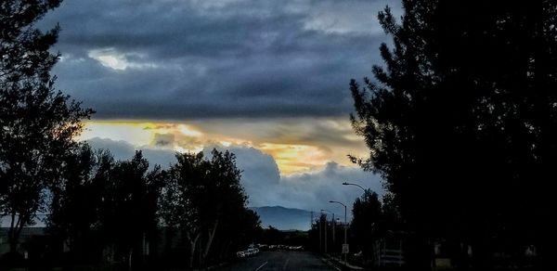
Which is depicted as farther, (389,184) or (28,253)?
(28,253)

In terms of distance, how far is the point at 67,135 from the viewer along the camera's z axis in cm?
2503

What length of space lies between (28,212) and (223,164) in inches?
1684

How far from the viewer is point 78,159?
30938 mm

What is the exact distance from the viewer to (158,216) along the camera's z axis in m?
54.1

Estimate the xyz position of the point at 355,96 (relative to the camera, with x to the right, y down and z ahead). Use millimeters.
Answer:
(2934, -1511, 27312)

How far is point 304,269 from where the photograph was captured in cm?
6644

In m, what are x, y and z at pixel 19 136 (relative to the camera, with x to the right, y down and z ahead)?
(-7.96, 0.04, 21.95)

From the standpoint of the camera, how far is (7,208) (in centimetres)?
2584

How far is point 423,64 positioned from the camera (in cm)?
2411

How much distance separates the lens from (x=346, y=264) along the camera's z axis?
255 feet

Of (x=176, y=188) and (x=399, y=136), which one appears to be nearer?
(x=399, y=136)

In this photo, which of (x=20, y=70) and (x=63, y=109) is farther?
(x=63, y=109)

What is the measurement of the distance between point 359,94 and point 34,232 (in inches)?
2424

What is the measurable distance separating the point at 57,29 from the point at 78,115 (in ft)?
20.2

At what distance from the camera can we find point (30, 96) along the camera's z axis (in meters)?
20.8

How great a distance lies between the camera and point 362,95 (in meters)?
27.5

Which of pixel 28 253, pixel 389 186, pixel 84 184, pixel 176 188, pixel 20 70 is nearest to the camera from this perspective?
pixel 20 70

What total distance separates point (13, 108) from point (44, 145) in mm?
4468

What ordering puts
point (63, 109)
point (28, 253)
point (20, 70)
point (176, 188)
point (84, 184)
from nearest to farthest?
point (20, 70) < point (63, 109) < point (84, 184) < point (28, 253) < point (176, 188)

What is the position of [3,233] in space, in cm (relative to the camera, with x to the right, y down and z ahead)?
(-2905, 1034, 7525)

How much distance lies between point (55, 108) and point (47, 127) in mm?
687

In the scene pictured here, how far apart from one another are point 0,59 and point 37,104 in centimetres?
344
